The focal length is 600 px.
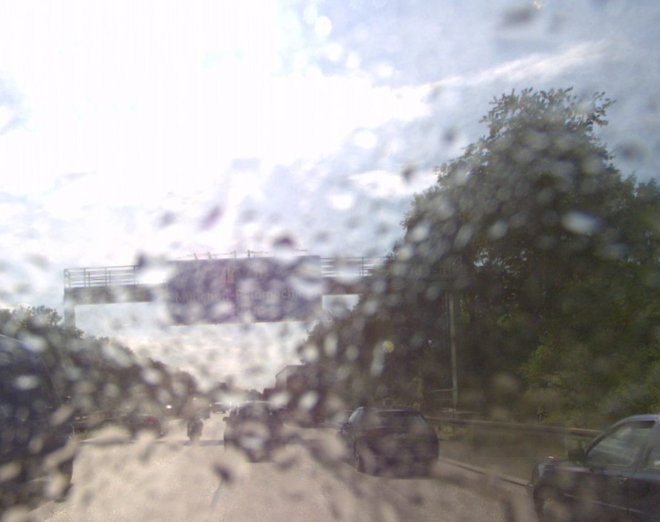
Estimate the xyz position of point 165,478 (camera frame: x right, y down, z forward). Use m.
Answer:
(-3.37, 4.29, 11.33)

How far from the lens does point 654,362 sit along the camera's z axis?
21.3m

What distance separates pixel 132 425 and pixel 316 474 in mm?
15047

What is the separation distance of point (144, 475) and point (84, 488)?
2.23 meters

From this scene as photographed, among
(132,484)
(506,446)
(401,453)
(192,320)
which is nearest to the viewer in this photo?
(132,484)

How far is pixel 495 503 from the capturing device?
28.5 ft

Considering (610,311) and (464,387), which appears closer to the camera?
(610,311)

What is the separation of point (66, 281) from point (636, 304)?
26.0 meters

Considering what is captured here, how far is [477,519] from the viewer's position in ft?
24.3

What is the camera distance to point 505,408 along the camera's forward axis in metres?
28.7

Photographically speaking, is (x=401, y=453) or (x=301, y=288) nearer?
(x=401, y=453)

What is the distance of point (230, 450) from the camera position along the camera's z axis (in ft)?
51.2

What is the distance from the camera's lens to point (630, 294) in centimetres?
2657

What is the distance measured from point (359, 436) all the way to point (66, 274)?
23.0 m

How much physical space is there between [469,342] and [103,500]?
32.5m

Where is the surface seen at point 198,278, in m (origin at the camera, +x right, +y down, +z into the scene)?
(-6.90, 0.84, 30.76)

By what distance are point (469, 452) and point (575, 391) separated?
7.99m

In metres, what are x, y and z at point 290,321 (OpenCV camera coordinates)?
(-2.16, 3.04, 31.14)

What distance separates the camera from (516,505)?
8.47 metres

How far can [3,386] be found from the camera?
7.96 metres

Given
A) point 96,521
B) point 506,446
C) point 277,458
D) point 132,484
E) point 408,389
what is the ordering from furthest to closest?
1. point 408,389
2. point 506,446
3. point 277,458
4. point 132,484
5. point 96,521

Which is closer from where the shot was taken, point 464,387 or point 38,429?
point 38,429

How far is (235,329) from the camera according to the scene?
30.8 m
